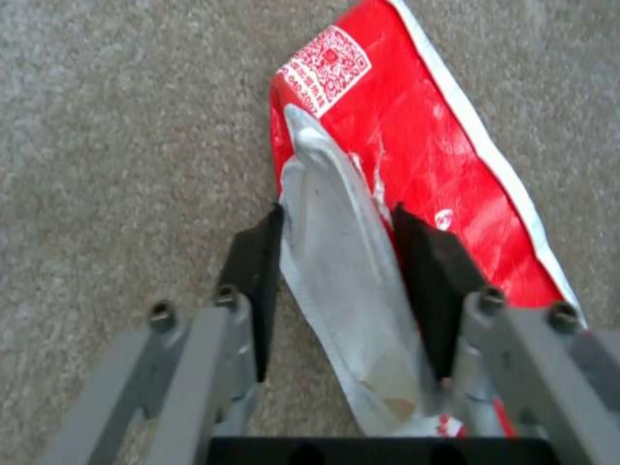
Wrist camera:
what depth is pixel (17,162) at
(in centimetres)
Roughly 12.0 cm
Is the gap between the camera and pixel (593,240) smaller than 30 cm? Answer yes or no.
Yes
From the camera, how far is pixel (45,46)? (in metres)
Roughly 0.122 m
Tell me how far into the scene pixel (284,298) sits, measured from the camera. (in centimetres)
Roughly 14.1 cm
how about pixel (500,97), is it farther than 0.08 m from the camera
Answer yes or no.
Yes
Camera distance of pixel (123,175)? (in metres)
Roughly 0.125 m
